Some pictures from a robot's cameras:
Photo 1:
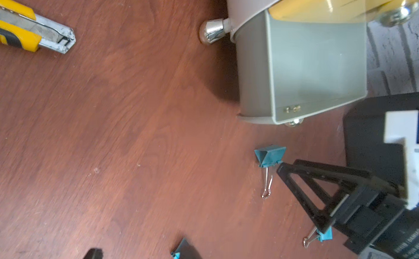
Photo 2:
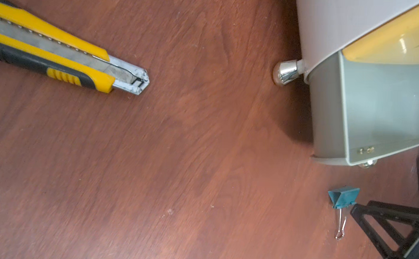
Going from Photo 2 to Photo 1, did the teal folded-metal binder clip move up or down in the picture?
Up.

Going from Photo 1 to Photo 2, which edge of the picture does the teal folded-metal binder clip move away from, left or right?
Left.

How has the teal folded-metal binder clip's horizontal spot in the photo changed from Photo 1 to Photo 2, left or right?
Right.

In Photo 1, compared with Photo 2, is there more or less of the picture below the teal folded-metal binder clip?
More.

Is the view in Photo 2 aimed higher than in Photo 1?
Yes.

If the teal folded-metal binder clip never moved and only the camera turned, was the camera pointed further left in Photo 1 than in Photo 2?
No.

